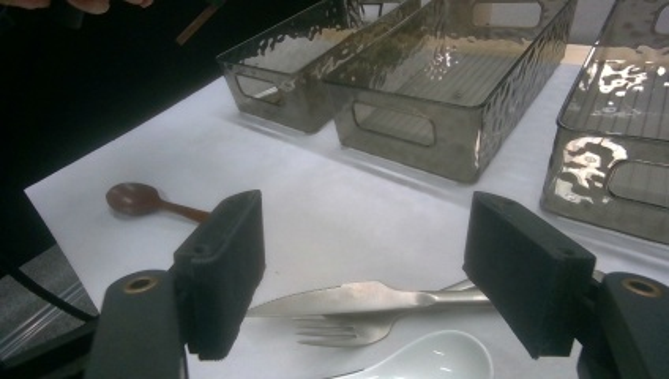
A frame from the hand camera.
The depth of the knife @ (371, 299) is 21.9 centimetres.
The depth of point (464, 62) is 44.3 centimetres.
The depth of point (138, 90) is 105.5 centimetres.
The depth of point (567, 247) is 6.9 centimetres.
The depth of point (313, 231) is 29.2 centimetres.
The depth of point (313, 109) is 38.4 centimetres.
